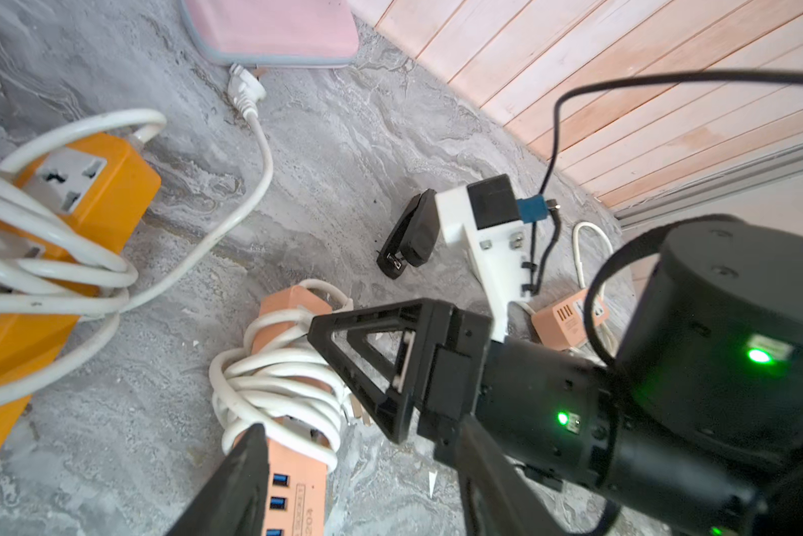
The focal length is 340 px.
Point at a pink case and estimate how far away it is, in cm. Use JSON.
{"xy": [256, 21], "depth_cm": 29.0}
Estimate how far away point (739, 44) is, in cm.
46.5
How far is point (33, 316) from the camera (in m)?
0.15
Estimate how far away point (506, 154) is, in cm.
53.8
